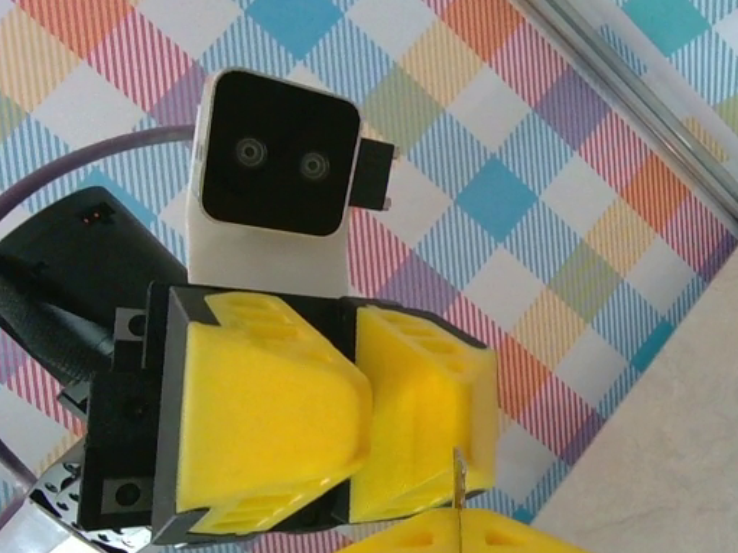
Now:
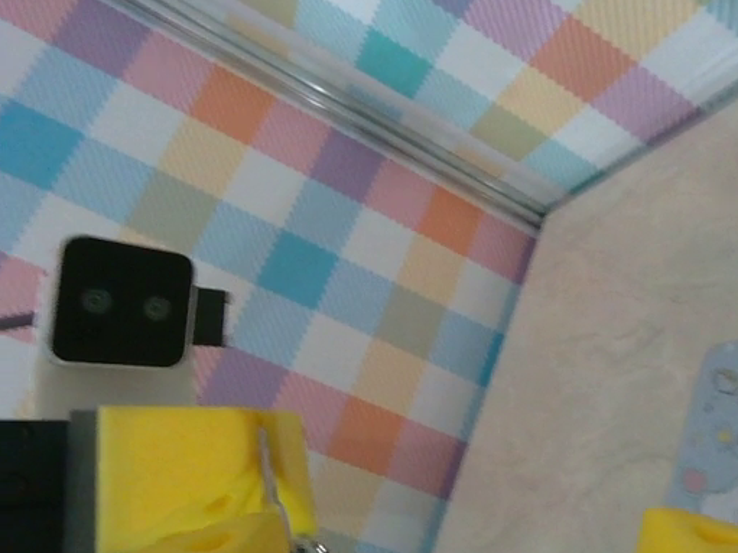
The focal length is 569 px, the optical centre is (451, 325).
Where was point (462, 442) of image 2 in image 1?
[599, 414]
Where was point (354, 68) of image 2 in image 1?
[619, 9]
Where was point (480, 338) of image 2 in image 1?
[646, 320]
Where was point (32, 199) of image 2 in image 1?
[284, 65]
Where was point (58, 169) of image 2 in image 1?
[313, 41]
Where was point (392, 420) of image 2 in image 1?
[538, 371]
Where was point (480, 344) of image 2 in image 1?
[644, 325]
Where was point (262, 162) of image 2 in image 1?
[493, 83]
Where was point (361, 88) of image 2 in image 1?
[615, 32]
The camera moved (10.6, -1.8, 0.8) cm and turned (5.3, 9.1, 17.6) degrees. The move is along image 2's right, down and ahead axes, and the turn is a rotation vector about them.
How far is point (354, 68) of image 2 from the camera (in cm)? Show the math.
In image 1: (619, 9)
Lens distortion: small
Corrected for the turn = (619, 9) rotated by (-5.3, -9.1, -17.6) degrees = (433, 60)
Disparity in x = 433 - 354 = 79 px
Pixels from centre = 433 - 451 = -18 px
Depth = (focal length * move right - pixels from centre * move ahead) / disparity = (569 * 10.6 - (-18) * 0.8) / 79 = (6031.4 - (-14.4)) / 79 = 6045.8 / 79 = 76.5 cm
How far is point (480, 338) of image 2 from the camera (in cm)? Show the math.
In image 1: (646, 320)
Lens distortion: small
Corrected for the turn = (646, 320) rotated by (-5.3, -9.1, -17.6) degrees = (548, 328)
Disparity in x = 548 - 480 = 68 px
Pixels from centre = 548 - 451 = 97 px
Depth = (focal length * move right - pixels from centre * move ahead) / disparity = (569 * 10.6 - 97 * 0.8) / 68 = (6031.4 - 77.6) / 68 = 5953.8 / 68 = 87.6 cm
